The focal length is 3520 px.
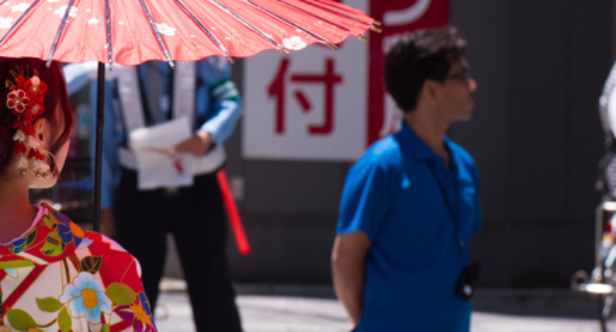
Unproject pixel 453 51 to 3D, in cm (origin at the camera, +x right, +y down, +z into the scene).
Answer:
(46, -36, 1105)

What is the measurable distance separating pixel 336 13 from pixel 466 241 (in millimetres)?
3707

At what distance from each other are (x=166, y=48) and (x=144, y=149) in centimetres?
928

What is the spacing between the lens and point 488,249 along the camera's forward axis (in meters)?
29.2

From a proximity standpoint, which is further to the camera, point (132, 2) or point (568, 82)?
point (568, 82)

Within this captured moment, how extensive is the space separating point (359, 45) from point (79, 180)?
5.76 meters

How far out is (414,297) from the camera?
1069 cm

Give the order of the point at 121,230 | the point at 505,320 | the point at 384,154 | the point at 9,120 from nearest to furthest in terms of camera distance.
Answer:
the point at 9,120 → the point at 384,154 → the point at 121,230 → the point at 505,320

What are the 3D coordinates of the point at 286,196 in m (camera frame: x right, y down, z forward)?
(-0.18, 0.25, 29.11)

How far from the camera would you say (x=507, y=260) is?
2921 centimetres

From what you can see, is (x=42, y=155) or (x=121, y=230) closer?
(x=42, y=155)

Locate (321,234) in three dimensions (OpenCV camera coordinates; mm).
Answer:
(110, 564, 29125)

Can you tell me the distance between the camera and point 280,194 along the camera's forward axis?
1147 inches

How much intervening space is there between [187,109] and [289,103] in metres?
12.8

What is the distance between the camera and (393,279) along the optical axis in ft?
35.4

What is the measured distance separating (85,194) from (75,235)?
17472 mm

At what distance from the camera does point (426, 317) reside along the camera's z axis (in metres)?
10.7

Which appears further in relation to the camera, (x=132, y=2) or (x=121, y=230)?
(x=121, y=230)

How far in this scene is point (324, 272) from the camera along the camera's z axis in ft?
95.9

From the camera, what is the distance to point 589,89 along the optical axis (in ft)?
96.8

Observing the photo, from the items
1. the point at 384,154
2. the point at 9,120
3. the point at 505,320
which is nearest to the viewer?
the point at 9,120

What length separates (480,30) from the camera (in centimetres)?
2900

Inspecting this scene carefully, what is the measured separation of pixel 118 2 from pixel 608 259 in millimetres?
17273
